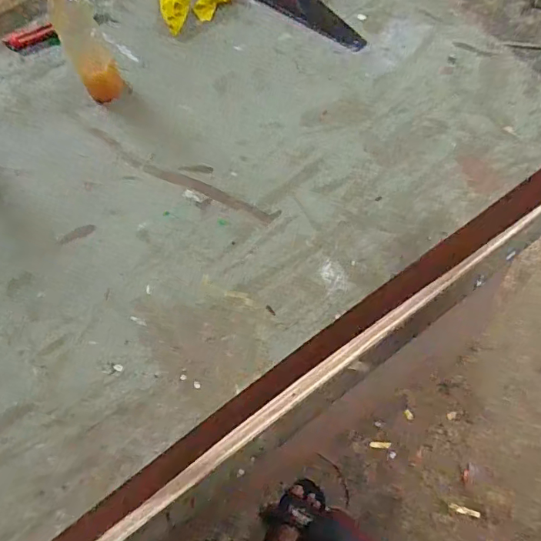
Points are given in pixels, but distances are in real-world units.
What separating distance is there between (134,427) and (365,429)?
953 mm

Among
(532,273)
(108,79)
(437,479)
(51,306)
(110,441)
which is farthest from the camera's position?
(532,273)

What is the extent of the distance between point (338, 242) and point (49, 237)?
1.385 feet

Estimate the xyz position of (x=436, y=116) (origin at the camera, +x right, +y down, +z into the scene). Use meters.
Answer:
(0.255, -0.236, 0.720)

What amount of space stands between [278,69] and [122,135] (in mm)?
274

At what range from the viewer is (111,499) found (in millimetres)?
497

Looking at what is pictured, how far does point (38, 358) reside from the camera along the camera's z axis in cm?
59.9

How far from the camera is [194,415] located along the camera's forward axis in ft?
1.898

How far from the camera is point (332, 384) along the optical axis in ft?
1.934

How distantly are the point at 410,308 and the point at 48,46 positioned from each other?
743mm

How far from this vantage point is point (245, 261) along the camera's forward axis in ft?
2.110

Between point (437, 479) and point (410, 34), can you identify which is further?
point (437, 479)

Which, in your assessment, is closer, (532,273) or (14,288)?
(14,288)

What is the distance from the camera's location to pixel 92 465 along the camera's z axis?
0.563 meters

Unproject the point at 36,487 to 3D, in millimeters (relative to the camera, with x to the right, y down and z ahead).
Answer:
(-279, 259, 550)

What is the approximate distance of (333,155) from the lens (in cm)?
70.2

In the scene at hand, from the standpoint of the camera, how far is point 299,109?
0.732 metres

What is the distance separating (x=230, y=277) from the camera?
63.6 centimetres

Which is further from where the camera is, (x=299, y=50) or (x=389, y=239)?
(x=299, y=50)

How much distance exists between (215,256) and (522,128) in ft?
1.652

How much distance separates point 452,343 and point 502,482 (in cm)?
39.9

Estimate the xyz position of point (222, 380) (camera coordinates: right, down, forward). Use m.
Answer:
(-0.062, 0.141, 0.594)

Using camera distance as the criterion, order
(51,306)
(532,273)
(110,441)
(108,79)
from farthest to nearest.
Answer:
(532,273), (108,79), (51,306), (110,441)
